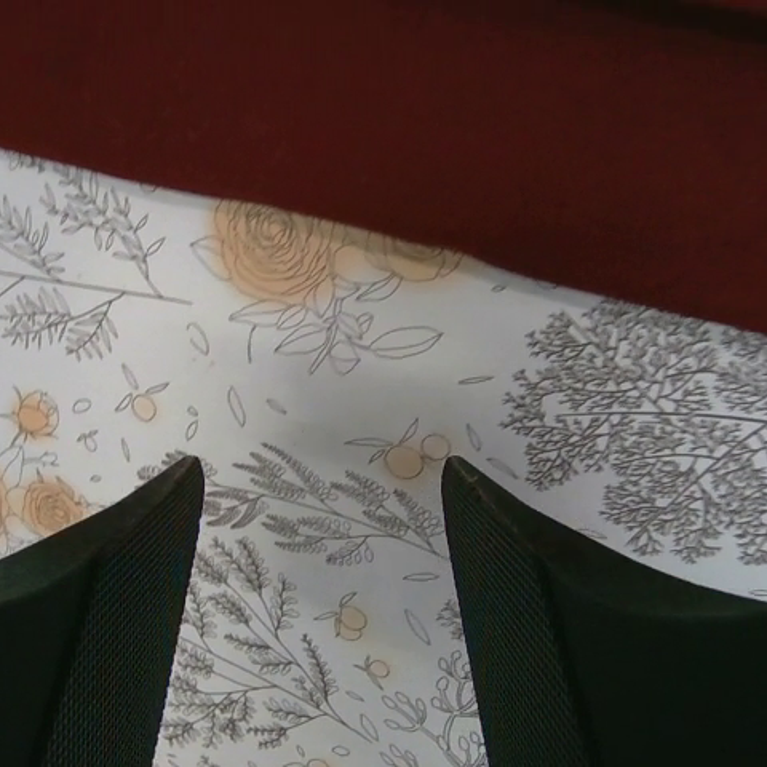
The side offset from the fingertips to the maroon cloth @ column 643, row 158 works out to 7.4 cm right.
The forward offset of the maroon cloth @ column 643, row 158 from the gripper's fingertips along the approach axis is 5.3 cm.
